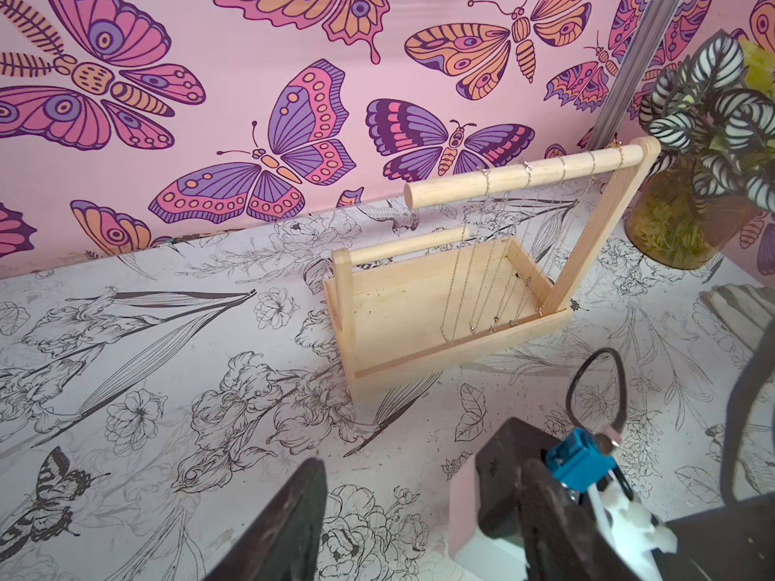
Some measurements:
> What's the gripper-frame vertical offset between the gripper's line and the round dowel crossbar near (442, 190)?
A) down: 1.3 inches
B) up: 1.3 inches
B
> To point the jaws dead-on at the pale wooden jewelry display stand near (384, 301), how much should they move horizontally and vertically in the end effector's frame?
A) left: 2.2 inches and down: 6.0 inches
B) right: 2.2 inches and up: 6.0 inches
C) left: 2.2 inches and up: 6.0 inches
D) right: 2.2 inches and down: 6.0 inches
A
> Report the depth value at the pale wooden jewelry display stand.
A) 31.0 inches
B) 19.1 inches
B
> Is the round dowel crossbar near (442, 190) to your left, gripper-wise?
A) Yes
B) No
B
